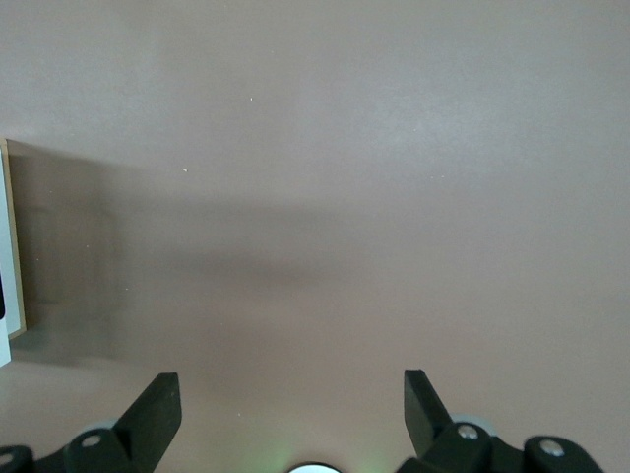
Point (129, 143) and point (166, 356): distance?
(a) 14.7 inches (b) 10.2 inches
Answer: (a) 14.7 inches
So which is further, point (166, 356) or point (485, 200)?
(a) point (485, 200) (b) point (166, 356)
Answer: (b) point (166, 356)
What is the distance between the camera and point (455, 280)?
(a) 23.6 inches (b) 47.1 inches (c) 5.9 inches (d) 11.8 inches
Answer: (a) 23.6 inches
